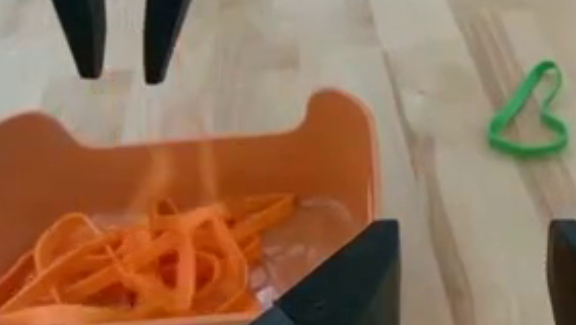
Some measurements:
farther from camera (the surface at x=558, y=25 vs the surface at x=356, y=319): surface at x=558, y=25
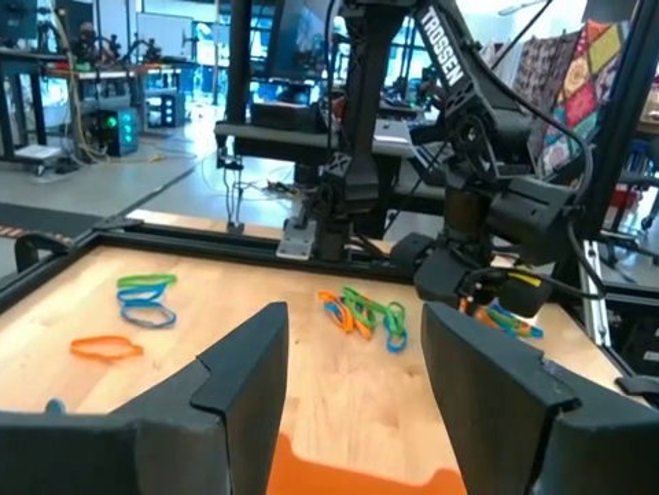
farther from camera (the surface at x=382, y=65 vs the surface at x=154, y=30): surface at x=154, y=30
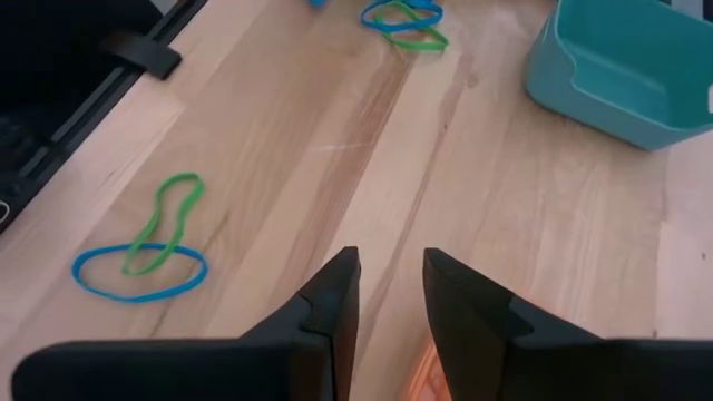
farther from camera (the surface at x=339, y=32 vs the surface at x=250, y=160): surface at x=339, y=32
